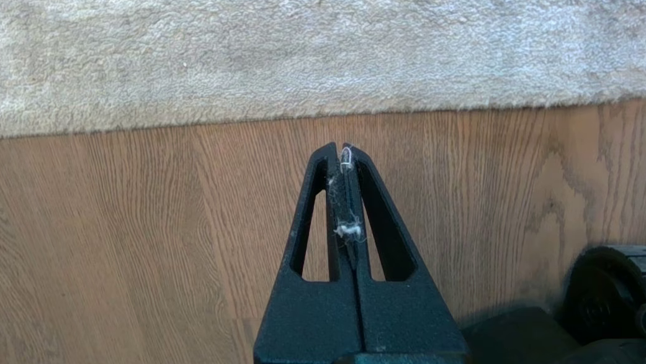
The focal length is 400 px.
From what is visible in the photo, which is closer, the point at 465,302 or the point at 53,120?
the point at 53,120

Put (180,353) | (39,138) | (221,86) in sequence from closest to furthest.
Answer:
(221,86)
(39,138)
(180,353)

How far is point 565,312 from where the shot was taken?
21.13 inches

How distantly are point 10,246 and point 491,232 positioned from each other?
0.626 meters

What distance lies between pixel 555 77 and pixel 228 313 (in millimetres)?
485

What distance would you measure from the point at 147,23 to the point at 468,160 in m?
0.371

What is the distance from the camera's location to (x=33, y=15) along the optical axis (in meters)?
0.387

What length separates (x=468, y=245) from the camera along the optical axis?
0.508 meters

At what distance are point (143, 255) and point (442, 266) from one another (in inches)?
15.30

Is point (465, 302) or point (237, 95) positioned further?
point (465, 302)

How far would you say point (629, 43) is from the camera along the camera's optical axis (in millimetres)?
385

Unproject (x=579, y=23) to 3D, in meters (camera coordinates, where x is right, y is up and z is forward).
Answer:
(0.236, 0.146, 0.378)

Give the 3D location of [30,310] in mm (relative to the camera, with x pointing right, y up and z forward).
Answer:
(-426, -188, 562)

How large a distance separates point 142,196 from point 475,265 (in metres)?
0.425

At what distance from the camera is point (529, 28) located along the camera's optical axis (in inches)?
15.14

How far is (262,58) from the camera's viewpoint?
15.93 inches

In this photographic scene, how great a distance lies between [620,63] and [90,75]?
529mm

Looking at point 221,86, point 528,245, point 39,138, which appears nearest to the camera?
point 221,86

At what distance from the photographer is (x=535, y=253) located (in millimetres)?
513

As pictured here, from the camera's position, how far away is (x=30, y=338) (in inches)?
22.97

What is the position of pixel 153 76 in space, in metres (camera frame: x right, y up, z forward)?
(-0.178, 0.111, 0.412)

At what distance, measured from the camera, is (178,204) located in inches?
19.14

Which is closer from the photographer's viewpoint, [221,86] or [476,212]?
[221,86]
